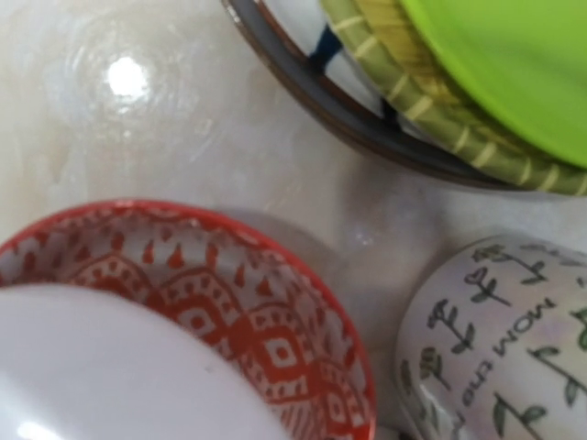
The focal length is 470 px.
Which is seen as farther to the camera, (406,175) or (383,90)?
(406,175)

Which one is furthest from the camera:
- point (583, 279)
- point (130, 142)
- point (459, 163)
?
point (130, 142)

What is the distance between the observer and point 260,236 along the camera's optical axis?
10.5 centimetres

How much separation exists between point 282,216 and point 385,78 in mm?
65

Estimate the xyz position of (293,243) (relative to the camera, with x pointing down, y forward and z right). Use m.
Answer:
(0.008, 0.163, 0.002)

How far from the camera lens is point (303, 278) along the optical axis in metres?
0.108

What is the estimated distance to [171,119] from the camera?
0.153m

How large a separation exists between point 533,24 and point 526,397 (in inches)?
3.65

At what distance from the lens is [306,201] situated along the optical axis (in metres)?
0.160

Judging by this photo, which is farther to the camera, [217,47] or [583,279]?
[217,47]

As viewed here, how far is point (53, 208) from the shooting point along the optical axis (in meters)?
0.154

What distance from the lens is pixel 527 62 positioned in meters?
0.111

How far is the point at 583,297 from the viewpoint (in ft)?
0.327

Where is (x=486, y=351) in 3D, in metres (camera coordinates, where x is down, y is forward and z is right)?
(0.033, 0.110, 0.050)

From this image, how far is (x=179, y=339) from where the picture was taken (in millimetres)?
59

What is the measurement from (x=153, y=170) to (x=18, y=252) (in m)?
0.060

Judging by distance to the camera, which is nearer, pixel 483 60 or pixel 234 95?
pixel 483 60

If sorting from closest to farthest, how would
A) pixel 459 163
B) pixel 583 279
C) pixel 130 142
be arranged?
pixel 583 279 → pixel 459 163 → pixel 130 142

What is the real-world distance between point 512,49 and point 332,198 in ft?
0.249

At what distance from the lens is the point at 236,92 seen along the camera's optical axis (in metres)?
0.153

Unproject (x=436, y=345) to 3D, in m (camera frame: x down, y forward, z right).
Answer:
(0.037, 0.133, 0.044)

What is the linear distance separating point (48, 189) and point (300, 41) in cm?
10.0

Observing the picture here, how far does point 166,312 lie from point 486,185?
0.112 meters
